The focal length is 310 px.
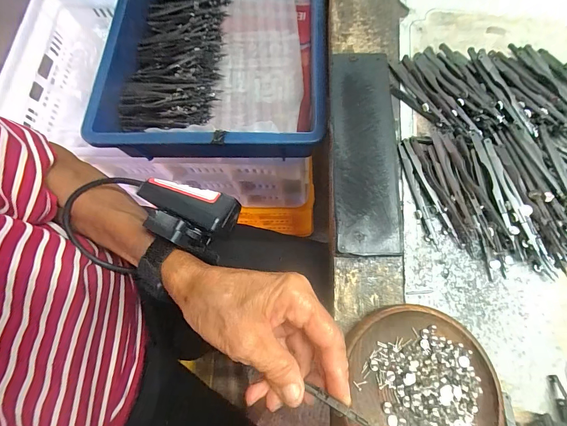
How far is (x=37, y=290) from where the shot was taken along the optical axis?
0.235 meters

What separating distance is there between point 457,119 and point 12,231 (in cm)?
37.4

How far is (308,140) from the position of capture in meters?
0.343

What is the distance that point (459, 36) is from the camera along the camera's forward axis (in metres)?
0.324

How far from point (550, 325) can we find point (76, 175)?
16.26 inches

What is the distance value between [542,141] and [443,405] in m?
0.239

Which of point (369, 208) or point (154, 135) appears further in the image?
point (154, 135)

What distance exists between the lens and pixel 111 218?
9.89 inches

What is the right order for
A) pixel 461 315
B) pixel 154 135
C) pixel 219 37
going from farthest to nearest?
pixel 219 37, pixel 154 135, pixel 461 315

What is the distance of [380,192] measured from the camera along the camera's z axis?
10.69 inches

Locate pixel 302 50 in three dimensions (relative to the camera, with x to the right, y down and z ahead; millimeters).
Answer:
(30, -249, 452)

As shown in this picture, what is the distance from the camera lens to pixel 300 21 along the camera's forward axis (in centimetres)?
47.2

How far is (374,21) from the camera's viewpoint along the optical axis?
336 millimetres

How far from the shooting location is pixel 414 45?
1.042 feet

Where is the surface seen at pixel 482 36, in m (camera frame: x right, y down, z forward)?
(0.228, -0.202, 0.323)

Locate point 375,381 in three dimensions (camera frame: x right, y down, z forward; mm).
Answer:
(71, 127, 237)

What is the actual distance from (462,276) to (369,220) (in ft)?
0.303

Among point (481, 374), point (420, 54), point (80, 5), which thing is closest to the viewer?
point (481, 374)

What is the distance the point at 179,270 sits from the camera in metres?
0.212

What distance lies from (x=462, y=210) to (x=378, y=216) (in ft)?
0.239

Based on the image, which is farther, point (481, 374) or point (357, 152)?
point (357, 152)

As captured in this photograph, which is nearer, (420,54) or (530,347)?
(530,347)

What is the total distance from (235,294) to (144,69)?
0.378m
